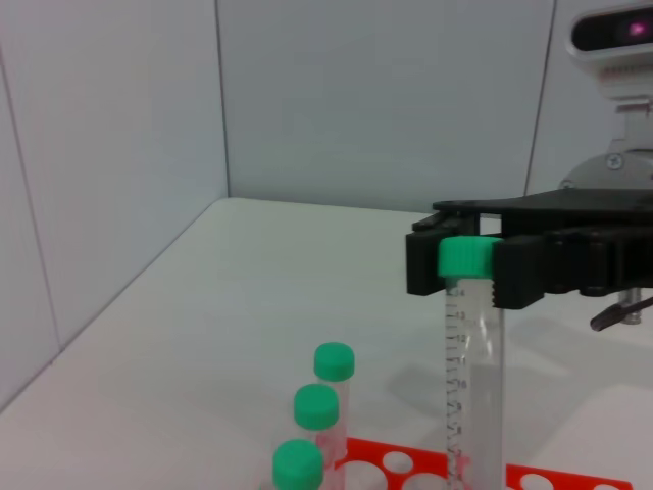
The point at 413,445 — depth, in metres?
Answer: Its depth is about 0.423 m.
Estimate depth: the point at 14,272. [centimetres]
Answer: 43.5 cm, roughly.
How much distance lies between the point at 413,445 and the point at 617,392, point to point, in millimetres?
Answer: Just about 176 mm.
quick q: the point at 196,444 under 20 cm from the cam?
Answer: Nope
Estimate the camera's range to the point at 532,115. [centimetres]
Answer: Roughly 72.1 cm.
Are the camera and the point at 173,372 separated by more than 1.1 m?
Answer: Nope
